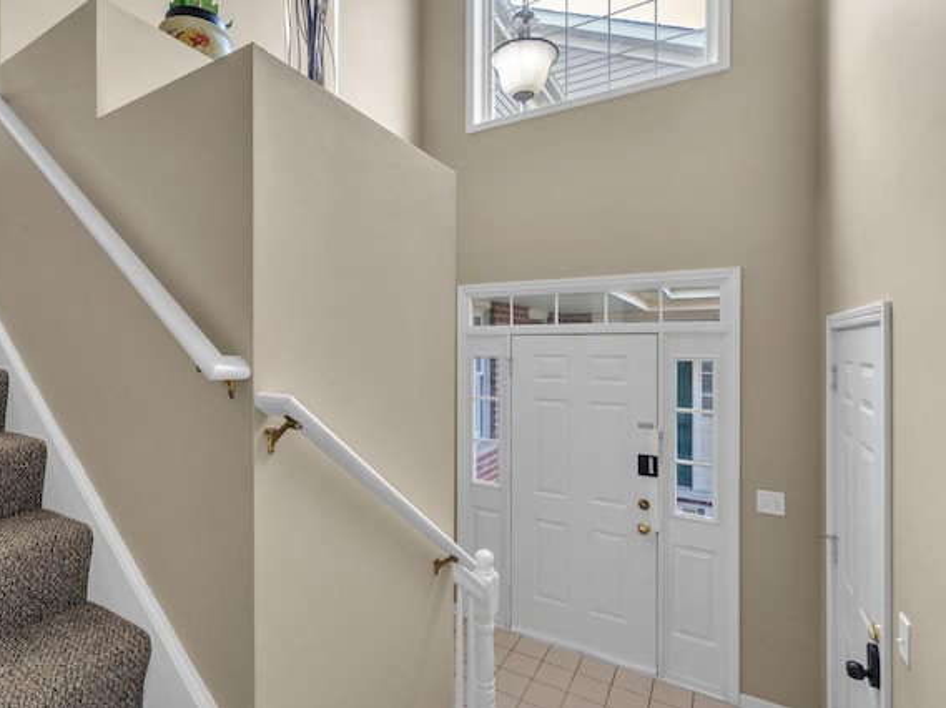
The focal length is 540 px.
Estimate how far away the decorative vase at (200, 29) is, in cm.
150.0
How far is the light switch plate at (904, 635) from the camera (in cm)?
140.0
